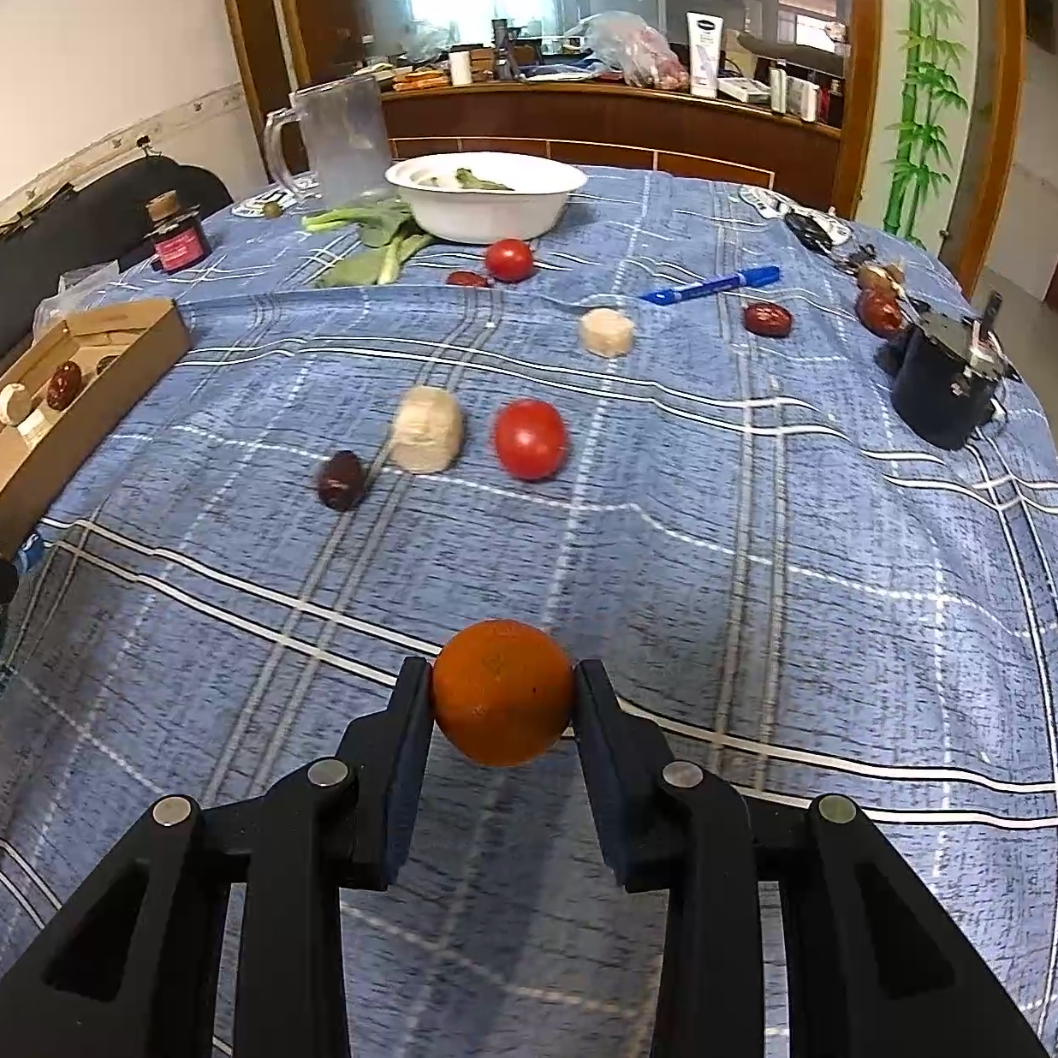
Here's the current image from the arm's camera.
Spin the picture a full turn in its own plane. Which side of the orange seen at (503,691) is the dark date on then, right or left?
Left.
Which direction, right or left, is a sideways-moving arm going if it passes over the dark date before the orange seen at (503,691)?
Right.
Does `assert z(the orange seen at (503,691)) >= z(the white chunk)` pass, with z the distance along the camera's optical axis?
No.
